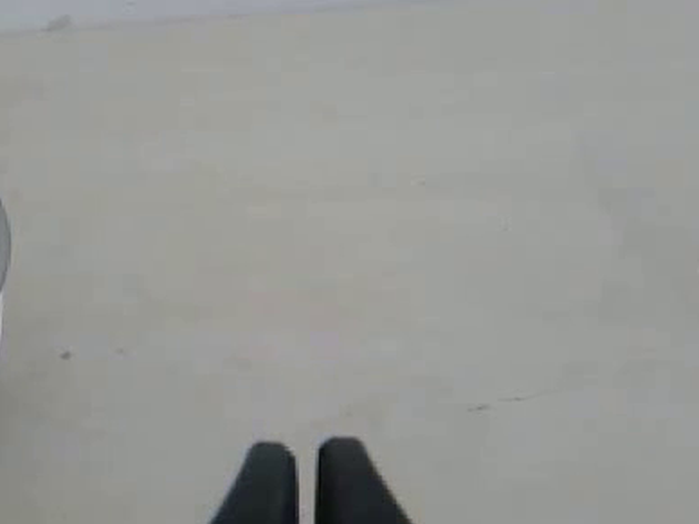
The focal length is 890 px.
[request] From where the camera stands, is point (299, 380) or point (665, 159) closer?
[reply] point (299, 380)
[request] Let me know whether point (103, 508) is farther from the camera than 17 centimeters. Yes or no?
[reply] yes
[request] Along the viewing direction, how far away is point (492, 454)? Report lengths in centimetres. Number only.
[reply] 32.5
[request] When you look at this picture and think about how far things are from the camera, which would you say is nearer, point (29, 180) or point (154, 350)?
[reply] point (154, 350)
